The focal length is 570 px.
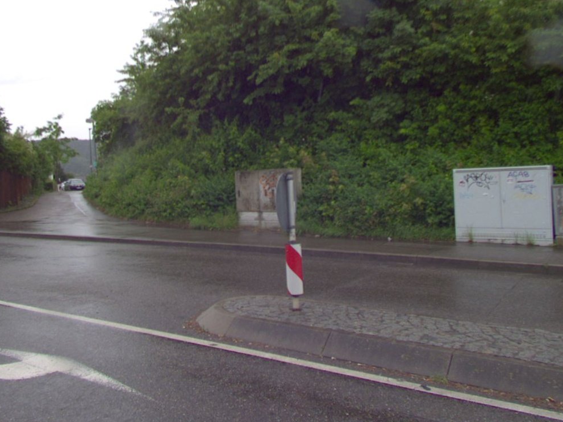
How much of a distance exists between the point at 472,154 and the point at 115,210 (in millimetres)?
11570

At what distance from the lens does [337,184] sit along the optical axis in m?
14.9

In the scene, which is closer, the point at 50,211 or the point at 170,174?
the point at 170,174

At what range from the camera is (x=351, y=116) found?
16.6 meters

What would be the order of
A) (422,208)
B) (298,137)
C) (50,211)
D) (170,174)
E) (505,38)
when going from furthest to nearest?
(50,211)
(170,174)
(298,137)
(505,38)
(422,208)

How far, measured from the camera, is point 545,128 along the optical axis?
14957mm

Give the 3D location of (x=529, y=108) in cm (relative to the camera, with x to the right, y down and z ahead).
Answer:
(614, -253, 1502)

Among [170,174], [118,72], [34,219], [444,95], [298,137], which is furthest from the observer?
[118,72]

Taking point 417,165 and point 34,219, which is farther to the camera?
point 34,219

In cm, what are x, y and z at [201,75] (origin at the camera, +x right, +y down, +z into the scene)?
(-242, -396, 1674)

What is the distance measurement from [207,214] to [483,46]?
8.39 meters

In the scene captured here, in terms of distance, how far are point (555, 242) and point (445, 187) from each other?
92.3 inches

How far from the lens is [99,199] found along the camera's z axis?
21921 mm

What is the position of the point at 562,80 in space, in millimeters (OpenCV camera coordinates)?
(6692, -3083, 14517)

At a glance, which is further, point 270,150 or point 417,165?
point 270,150

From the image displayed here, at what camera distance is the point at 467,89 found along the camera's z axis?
607 inches

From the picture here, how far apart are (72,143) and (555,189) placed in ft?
133

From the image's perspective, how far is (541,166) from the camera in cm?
1367

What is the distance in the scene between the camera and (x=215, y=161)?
17.5 m

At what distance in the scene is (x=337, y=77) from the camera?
16915 mm

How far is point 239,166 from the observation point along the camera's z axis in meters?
17.2

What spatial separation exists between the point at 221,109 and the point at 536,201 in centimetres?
1095

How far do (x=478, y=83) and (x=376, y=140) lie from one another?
320 cm
